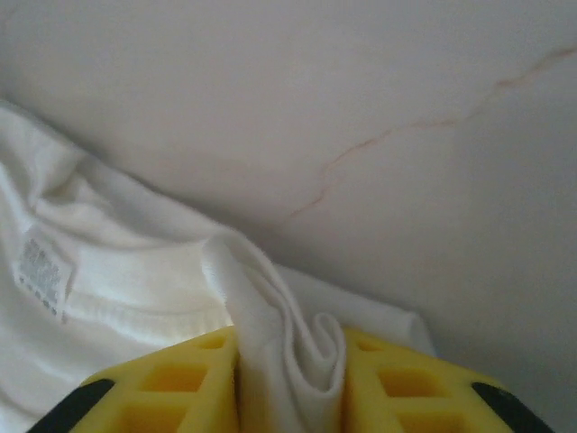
Question: Suppose a camera move to centre the white cloth at (160, 275) is too large. Which side of centre will the white cloth at (160, 275) end up on, right or left?
Answer: right

Question: Should the camera pan right to bring the label at (42, 274) to the centre of the shot?
Answer: no

Question: Would tapping the white cloth at (160, 275) from the left move it closer to the middle of the image?
Answer: yes

